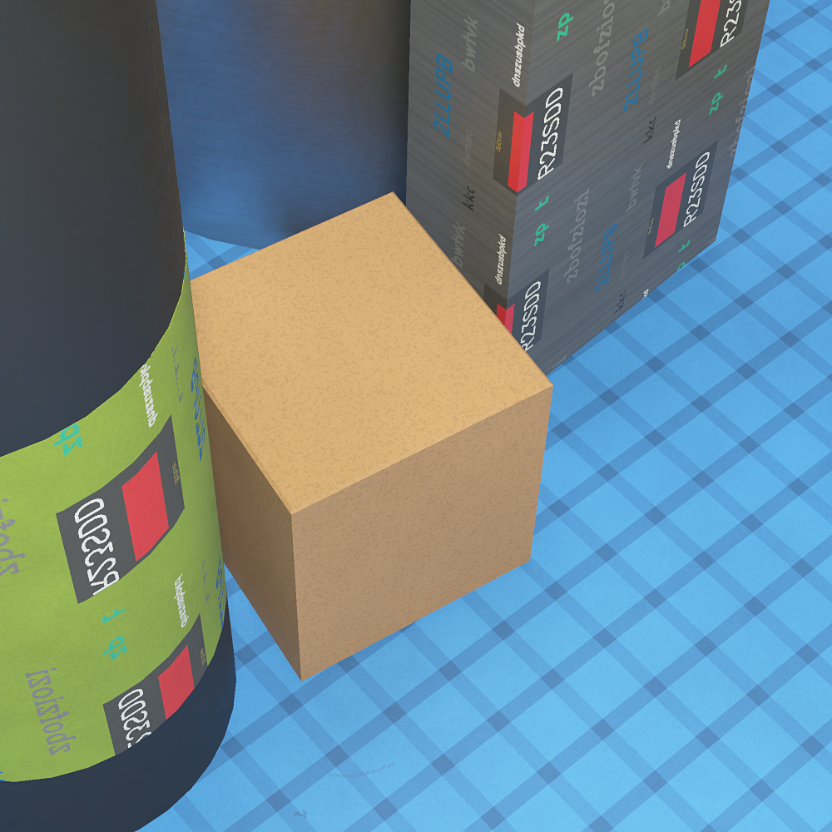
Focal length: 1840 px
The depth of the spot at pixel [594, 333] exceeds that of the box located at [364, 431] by 11.2 cm.
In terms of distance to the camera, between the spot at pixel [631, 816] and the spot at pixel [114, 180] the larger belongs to the spot at pixel [631, 816].
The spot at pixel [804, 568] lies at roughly 47.3 cm from the camera.
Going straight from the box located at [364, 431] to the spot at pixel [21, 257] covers 14.4 cm.
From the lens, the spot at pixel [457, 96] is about 42.4 cm away.
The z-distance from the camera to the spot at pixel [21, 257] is 26.9 cm.
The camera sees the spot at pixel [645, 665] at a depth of 45.6 cm.
